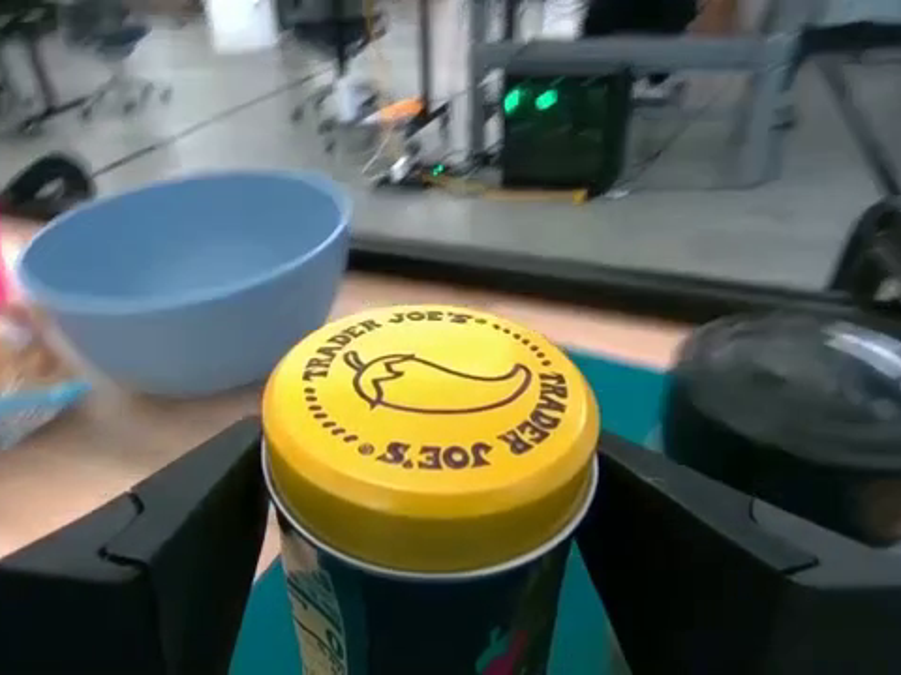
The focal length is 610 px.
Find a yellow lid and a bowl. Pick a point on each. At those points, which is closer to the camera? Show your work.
Yellow lid: at (430, 415), depth: about 7.8 cm
Bowl: at (181, 274), depth: about 34.5 cm
Comparison: 7.8 < 34.5
Answer: yellow lid
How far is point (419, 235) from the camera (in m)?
2.511
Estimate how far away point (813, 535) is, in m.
0.064
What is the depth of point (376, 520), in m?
0.071
